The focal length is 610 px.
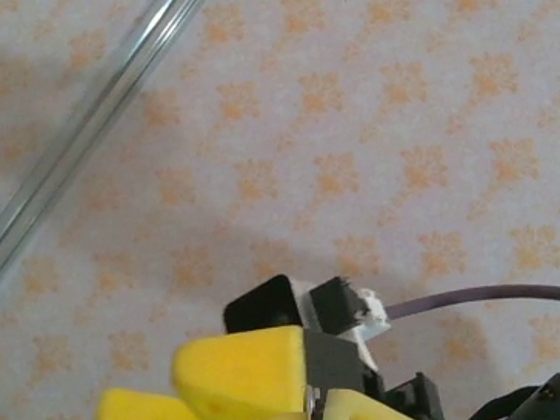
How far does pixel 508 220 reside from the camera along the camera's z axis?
24.75 inches

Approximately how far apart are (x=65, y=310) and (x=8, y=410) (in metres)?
0.141

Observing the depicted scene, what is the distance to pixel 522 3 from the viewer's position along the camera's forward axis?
0.633 meters

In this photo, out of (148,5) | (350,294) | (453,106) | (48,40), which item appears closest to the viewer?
(350,294)

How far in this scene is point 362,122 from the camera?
0.666 metres

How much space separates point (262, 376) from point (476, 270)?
51.4 centimetres

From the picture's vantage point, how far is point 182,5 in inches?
27.48

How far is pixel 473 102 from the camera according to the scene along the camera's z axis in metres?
0.641

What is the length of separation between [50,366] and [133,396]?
594 mm

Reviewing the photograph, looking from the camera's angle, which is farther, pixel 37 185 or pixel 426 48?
pixel 37 185

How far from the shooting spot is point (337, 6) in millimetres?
677

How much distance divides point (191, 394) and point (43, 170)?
61.0cm

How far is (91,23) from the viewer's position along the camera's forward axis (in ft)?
2.078

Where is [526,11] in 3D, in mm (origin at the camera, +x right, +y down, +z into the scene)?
(265, -213, 632)

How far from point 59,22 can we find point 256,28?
0.704ft

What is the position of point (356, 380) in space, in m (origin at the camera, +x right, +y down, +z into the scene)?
(0.025, 0.055, 0.195)

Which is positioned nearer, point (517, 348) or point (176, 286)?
point (517, 348)

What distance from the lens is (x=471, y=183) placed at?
63.9cm

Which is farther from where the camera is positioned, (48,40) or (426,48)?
(426,48)

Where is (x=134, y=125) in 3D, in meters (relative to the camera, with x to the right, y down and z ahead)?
(-0.171, -0.100, 0.721)

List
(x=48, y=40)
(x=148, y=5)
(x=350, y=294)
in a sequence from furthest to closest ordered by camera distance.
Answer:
(x=148, y=5) > (x=48, y=40) > (x=350, y=294)

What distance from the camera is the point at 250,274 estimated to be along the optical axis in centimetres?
68.5

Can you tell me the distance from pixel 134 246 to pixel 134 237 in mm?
11
